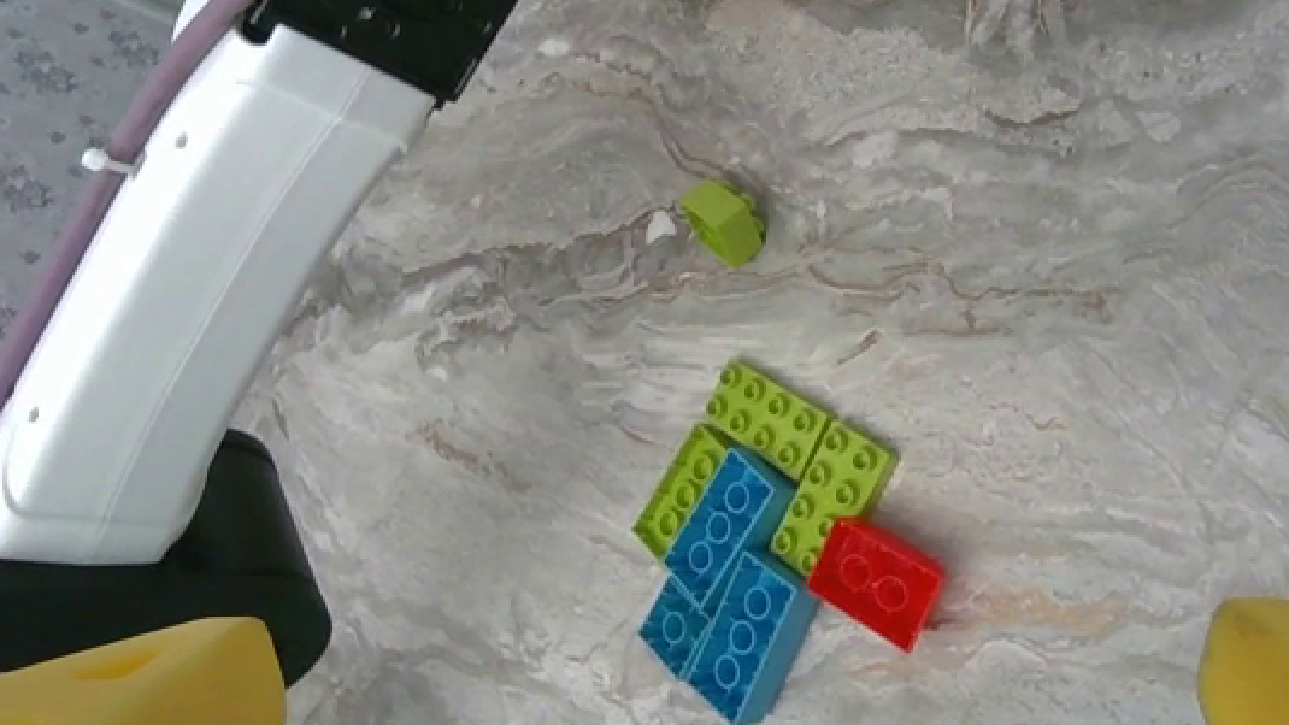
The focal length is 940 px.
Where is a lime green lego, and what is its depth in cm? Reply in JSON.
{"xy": [849, 475], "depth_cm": 38.9}
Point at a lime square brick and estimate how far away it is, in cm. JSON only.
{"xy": [762, 415], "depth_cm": 42.3}
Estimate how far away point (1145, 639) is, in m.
0.313
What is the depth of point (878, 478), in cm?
38.1
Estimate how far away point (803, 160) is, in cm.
45.7
